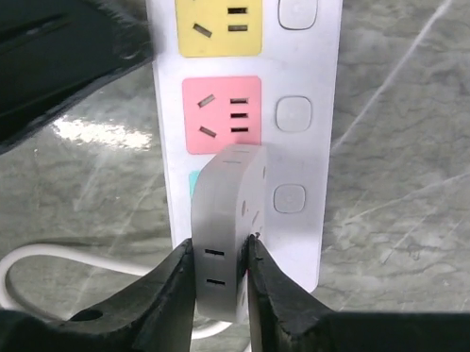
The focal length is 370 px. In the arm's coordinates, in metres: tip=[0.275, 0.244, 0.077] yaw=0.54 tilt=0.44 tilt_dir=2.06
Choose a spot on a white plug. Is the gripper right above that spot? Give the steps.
White plug: pixel (228, 201)
Going straight down, the gripper lands at: (221, 248)
Gap right in the image ≈ 0.003 m
Gap up in the image ≈ 0.028 m
Image right, in the arm's axes = (cos(yaw), sin(yaw)) = (cos(0.54), sin(0.54)) = (0.858, 0.514)
Image up, in the arm's axes = (-sin(yaw), cos(yaw)) = (-0.514, 0.858)
Move = gap right × image right + gap up × image up = 0.003 × (0.858, 0.514) + 0.028 × (-0.514, 0.858) = (-0.012, 0.026) m
Goal = tip + move = (0.275, 0.244) + (-0.012, 0.026) = (0.263, 0.270) m
Length of the move = √((-0.012)² + 0.026²) = 0.029 m
Lined up (within 0.02 m)? 0.029 ≥ 0.02, so no
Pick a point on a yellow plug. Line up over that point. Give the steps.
Yellow plug: pixel (220, 9)
Going straight down, the gripper lands at: (221, 248)
Gap right in the image ≈ 0.000 m
Gap up in the image ≈ 0.087 m
Image right, in the arm's axes = (cos(yaw), sin(yaw)) = (cos(0.54), sin(0.54)) = (0.858, 0.514)
Image up, in the arm's axes = (-sin(yaw), cos(yaw)) = (-0.514, 0.858)
Move = gap right × image right + gap up × image up = 0.000 × (0.858, 0.514) + 0.087 × (-0.514, 0.858) = (-0.045, 0.075) m
Goal = tip + move = (0.275, 0.244) + (-0.045, 0.075) = (0.230, 0.319) m
Length of the move = √((-0.045)² + 0.075²) = 0.087 m
Lined up to begin with (within 0.02 m)? 0.087 ≥ 0.02, so no
